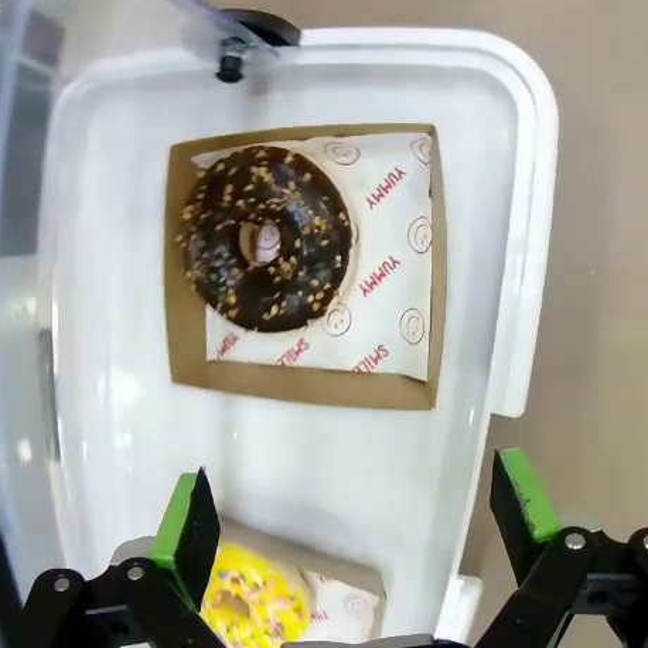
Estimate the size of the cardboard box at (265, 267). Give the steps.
Real size ≈ 14.6 cm
Endpoints: (164, 267), (444, 267)
Apparent size = 444 - 164 = 280 px
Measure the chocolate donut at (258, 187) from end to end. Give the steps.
Real size ≈ 9.0 cm
Endpoints: (226, 317), (306, 157)
Apparent size = sqrt((306 - 226)^2 + (317 - 157)^2) = 179 px
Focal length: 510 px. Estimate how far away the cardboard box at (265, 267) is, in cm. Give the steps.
Depth = focal length * real size / apparent size = 510 * 14.6 / 280 = 26.6 cm
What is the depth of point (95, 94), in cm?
29.0
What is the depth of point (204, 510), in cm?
12.7
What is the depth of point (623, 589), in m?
0.084
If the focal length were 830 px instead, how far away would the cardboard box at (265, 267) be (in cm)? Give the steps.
Depth = focal length * real size / apparent size = 830 * 14.6 / 280 = 43.3 cm
